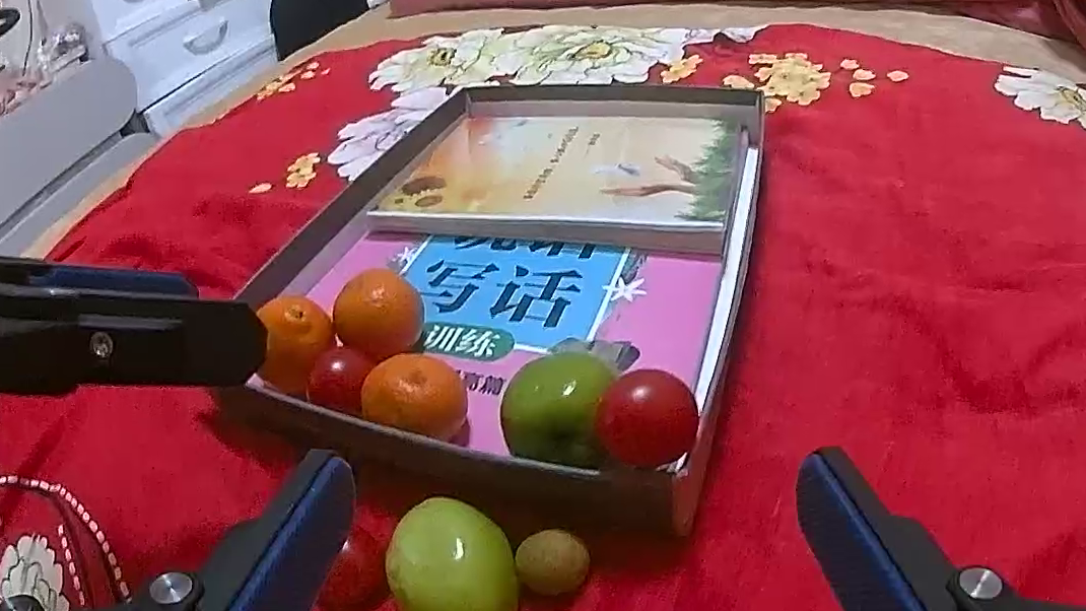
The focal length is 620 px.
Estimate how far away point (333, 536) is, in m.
0.100
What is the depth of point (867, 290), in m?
0.255
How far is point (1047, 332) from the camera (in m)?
0.212
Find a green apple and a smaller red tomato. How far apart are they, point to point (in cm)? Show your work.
Green apple: at (549, 405), depth ~ 18.5 cm
Smaller red tomato: at (646, 423), depth ~ 16.5 cm
Gap in the image plane ~ 2.7 cm
Depth gap = 18.5 - 16.5 = 2.0 cm
Total distance = sqrt(gap in the image plane**2 + depth gap**2) = sqrt(2.7**2 + 2.0**2) = 3.4 cm
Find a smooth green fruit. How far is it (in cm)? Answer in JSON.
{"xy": [448, 565], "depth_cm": 16.6}
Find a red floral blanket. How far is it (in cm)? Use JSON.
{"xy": [995, 299], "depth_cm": 23.4}
